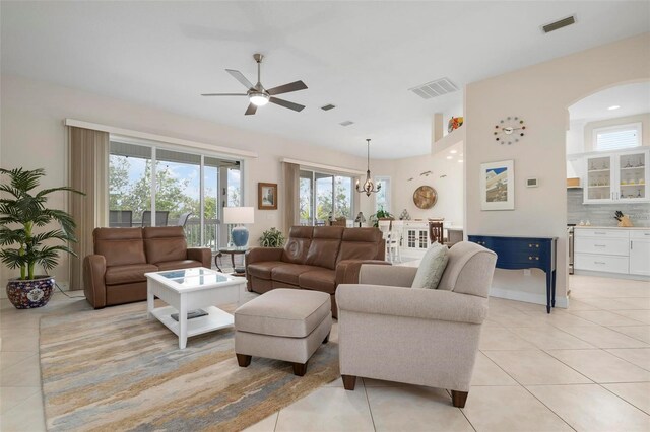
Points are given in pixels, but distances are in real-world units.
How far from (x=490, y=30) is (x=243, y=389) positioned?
3.66m

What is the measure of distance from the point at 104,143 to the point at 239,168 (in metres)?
2.35

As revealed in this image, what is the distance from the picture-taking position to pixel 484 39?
2955 millimetres

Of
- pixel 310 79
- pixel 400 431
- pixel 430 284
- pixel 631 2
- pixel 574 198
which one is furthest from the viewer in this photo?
pixel 574 198

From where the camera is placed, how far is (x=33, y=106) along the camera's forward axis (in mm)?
3857

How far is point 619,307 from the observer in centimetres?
336

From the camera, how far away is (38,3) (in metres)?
2.46

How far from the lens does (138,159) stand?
16.1 ft

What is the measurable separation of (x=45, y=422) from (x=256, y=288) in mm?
2383

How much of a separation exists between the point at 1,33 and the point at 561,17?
5.30m

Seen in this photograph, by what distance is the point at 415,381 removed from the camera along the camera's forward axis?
5.37ft

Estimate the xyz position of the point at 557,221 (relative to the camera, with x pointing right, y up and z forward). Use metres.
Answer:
(2.68, -0.06, 3.41)

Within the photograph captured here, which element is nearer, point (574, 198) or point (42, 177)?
point (42, 177)

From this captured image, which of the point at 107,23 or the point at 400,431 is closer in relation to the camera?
the point at 400,431

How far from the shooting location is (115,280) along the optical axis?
3355mm

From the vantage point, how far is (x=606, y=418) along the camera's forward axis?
1540mm

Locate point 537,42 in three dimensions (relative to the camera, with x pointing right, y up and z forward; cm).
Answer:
(219, 179, 304)

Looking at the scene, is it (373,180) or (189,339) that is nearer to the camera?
(189,339)

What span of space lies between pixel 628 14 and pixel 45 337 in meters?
5.87

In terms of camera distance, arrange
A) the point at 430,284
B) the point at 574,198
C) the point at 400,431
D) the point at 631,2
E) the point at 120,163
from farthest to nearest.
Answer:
the point at 574,198 > the point at 120,163 > the point at 631,2 > the point at 430,284 > the point at 400,431

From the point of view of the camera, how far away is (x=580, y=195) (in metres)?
5.54

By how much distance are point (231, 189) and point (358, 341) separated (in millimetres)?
5033

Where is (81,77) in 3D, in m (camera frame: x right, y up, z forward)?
(-3.12, 1.78, 3.79)
